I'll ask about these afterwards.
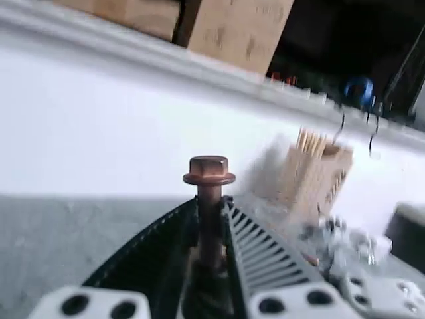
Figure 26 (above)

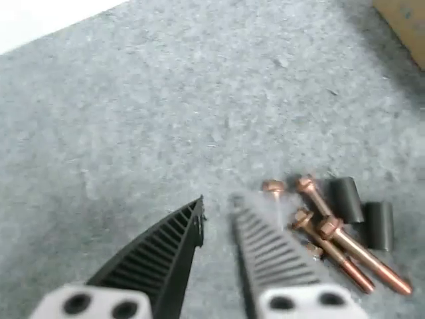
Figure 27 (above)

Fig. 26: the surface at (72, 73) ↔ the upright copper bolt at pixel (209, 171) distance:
35.9 cm.
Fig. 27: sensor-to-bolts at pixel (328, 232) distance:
20.5 cm.
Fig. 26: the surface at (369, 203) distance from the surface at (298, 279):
96.1 cm.
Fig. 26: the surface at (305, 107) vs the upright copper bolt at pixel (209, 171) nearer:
The upright copper bolt at pixel (209, 171).
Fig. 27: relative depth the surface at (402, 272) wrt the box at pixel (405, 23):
-3.9 cm.
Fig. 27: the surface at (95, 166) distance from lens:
28.2 cm.
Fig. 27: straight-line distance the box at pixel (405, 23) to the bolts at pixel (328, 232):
18.7 cm.
